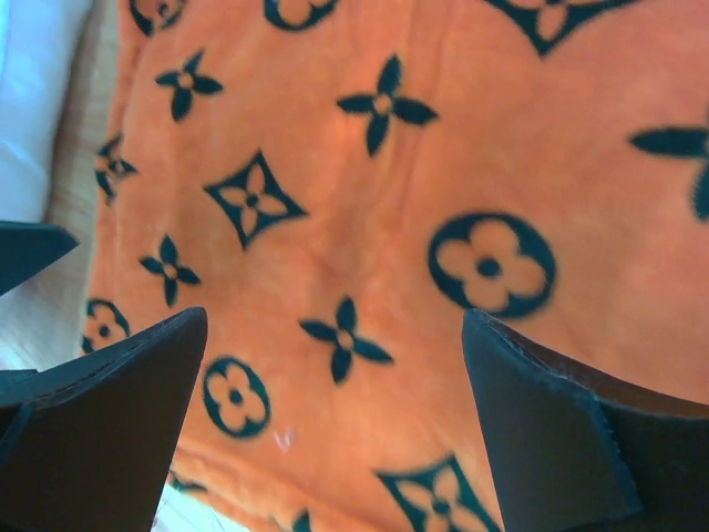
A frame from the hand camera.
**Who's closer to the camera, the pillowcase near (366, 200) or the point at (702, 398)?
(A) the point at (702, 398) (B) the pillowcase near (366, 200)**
A

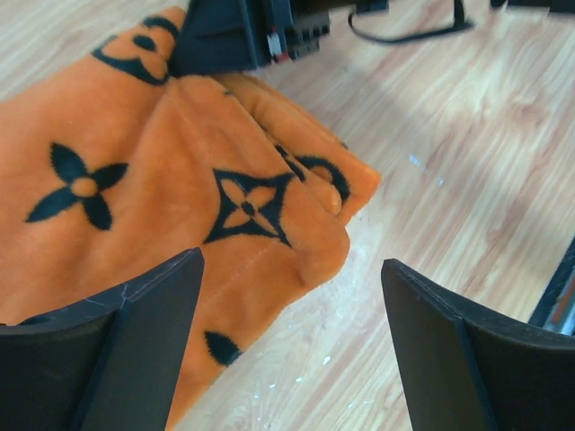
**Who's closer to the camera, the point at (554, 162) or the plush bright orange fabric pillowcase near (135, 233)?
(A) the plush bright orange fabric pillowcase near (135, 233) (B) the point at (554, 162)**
A

